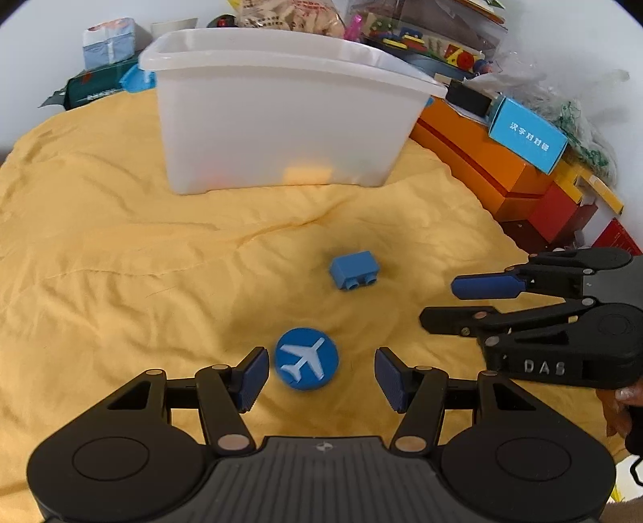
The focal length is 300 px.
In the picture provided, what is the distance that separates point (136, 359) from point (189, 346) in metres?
0.035

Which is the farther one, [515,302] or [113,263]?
[515,302]

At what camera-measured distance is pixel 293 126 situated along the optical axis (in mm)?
233

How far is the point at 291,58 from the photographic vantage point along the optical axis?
0.169m

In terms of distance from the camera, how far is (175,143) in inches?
8.23

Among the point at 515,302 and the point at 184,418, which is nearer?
the point at 184,418

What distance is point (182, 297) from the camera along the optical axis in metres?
0.183

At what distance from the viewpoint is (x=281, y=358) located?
0.171 m

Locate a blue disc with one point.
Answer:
(306, 359)

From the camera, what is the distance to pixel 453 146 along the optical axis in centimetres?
37.8

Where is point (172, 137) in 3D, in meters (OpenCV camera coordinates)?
(-0.123, -0.122, 0.204)

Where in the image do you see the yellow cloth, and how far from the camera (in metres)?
(121,262), 0.187 metres

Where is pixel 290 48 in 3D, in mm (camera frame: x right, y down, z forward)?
(-38, -292, 284)

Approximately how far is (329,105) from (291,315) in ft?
0.578

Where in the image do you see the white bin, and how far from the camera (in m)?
(281,121), 0.225 m

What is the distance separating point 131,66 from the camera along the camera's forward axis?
0.333 metres

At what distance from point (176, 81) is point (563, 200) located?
1.684ft

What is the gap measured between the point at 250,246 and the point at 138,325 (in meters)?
0.101

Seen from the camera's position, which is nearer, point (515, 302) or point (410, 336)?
point (410, 336)

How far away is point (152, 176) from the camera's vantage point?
10.18 inches
